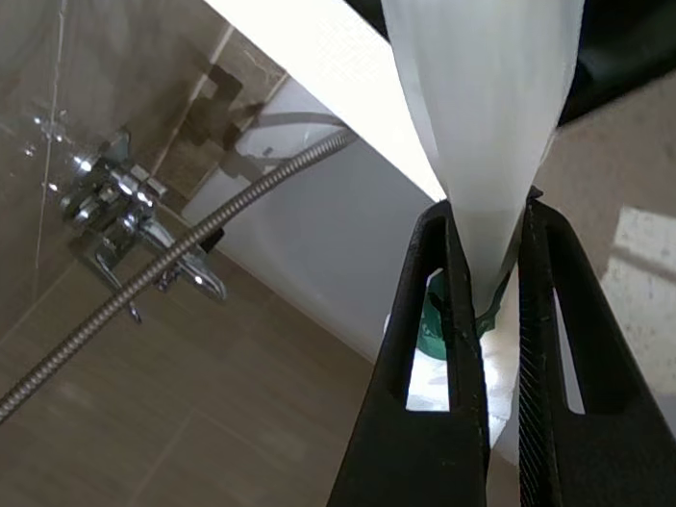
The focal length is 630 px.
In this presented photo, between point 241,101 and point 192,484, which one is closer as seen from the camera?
point 241,101

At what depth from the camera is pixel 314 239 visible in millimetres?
1071

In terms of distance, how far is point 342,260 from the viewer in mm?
1066

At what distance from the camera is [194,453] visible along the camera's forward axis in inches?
47.91

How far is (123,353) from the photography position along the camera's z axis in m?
1.223

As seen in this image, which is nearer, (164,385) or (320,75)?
(320,75)

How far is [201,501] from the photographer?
122.1cm

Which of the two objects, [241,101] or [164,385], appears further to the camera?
[164,385]

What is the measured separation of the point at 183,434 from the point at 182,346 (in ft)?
0.526

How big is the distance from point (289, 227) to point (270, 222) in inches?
1.31

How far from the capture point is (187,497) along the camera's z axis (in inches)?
47.92

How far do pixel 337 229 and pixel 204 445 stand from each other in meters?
0.494

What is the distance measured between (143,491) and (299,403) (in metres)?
0.311

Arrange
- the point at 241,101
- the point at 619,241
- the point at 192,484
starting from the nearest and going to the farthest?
1. the point at 619,241
2. the point at 241,101
3. the point at 192,484

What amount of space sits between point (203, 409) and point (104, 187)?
64.4 centimetres

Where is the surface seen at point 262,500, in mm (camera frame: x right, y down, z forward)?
(-135, 463, 1216)

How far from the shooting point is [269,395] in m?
1.238

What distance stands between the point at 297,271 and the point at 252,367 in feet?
0.844

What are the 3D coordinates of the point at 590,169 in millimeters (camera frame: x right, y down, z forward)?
(78, -26, 184)

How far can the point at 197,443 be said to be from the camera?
1.222 m

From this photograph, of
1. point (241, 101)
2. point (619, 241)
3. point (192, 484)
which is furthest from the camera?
point (192, 484)

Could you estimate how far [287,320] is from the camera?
1240 mm

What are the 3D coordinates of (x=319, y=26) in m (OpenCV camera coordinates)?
(-0.005, -0.070, 0.198)
